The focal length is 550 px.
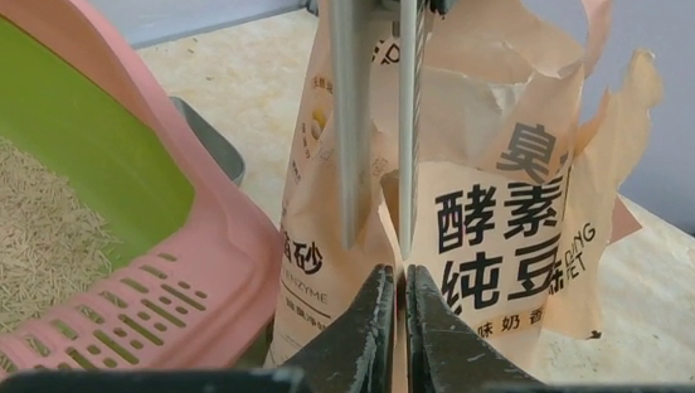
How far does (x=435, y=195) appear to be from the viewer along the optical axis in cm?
16.1

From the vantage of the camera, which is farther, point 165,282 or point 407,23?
point 165,282

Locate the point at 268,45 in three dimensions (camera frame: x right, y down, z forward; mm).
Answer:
(-101, -197, 729)

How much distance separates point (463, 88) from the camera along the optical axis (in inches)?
6.15

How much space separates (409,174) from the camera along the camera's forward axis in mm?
134

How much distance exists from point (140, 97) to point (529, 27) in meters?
0.244

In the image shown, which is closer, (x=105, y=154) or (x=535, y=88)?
(x=535, y=88)

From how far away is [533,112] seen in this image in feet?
0.534

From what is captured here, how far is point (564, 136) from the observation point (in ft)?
0.547

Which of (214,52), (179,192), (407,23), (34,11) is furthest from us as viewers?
(214,52)

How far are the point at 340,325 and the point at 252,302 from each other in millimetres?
188

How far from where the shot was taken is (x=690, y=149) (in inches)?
29.93

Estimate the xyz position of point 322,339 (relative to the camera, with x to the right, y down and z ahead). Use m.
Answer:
(-0.004, 0.025, 0.094)

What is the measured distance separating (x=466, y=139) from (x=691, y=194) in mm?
796

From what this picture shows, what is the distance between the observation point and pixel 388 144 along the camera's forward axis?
143mm

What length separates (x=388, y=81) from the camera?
0.450 ft

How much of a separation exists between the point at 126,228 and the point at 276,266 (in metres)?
0.156

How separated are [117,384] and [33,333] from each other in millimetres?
237

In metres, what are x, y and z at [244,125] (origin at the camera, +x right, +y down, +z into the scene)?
(-0.103, -0.072, 0.567)

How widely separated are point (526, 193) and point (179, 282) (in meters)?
0.179

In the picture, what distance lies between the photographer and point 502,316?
0.182m

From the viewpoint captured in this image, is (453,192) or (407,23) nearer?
(407,23)

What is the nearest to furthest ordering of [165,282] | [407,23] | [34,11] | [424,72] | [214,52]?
1. [407,23]
2. [424,72]
3. [165,282]
4. [34,11]
5. [214,52]
